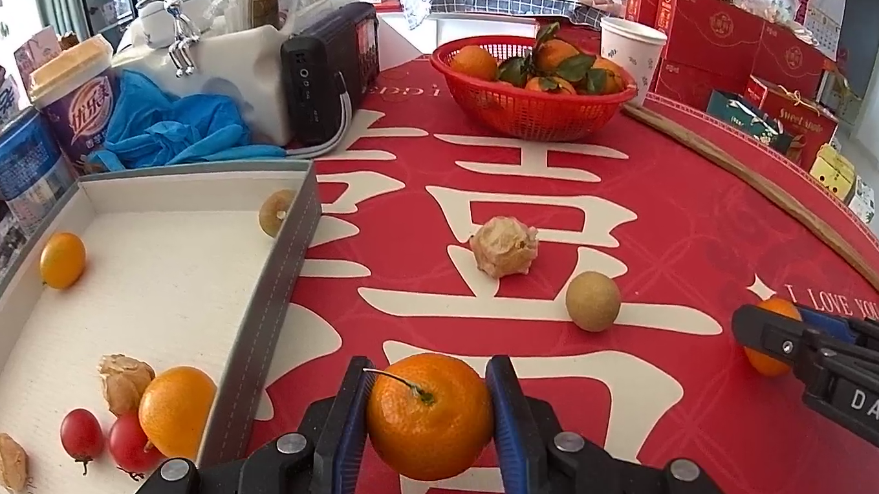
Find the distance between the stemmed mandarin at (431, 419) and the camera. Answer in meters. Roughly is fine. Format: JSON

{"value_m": 0.09}

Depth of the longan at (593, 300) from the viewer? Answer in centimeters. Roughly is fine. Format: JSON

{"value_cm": 16}

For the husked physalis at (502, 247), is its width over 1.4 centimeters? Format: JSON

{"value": true}

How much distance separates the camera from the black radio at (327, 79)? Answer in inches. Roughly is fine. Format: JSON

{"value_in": 9}

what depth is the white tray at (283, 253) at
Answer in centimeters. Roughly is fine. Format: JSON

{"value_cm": 17}

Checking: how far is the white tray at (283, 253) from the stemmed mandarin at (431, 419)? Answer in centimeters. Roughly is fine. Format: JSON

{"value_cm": 11}

